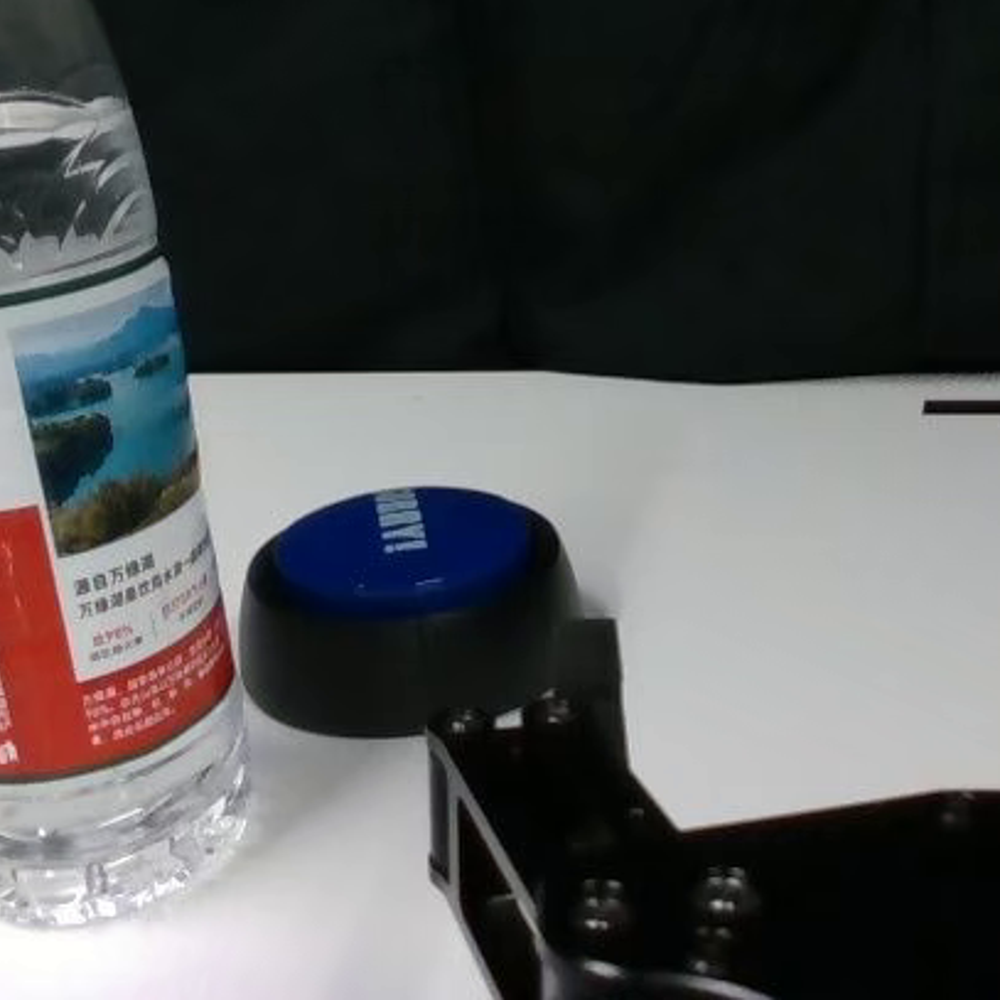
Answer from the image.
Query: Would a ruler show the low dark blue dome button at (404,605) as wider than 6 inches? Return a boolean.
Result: False
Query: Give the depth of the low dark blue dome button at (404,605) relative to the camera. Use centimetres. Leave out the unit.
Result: 34.1
